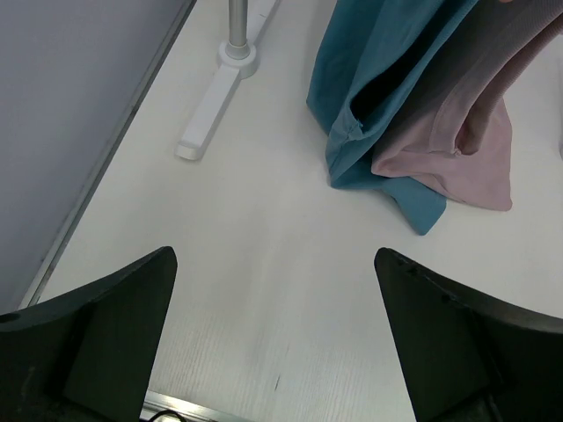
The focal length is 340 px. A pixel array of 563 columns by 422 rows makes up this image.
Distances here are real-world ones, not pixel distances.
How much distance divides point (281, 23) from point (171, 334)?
1.615ft

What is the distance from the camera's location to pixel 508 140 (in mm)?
502

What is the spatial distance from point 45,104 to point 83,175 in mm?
108

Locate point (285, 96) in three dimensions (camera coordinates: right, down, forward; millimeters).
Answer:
(4, -173, 501)

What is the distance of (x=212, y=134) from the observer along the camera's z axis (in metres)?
0.463

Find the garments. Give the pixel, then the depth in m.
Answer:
[413, 195], 0.440 m

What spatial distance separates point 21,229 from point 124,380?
37.9 cm

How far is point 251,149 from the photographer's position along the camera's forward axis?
0.465m

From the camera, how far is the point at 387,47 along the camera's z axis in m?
0.257

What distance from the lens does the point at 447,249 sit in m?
0.435

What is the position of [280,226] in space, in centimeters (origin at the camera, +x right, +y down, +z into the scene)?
(-0.3, 1.5, 43.0)

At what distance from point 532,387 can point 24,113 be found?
0.445 metres

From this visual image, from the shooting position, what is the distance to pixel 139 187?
0.435 meters

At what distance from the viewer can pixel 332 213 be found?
17.36 inches

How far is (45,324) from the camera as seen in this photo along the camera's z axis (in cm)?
7.1

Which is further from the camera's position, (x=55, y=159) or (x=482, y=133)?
(x=55, y=159)

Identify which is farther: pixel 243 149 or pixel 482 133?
pixel 243 149

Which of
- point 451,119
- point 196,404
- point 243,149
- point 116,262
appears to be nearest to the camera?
point 451,119
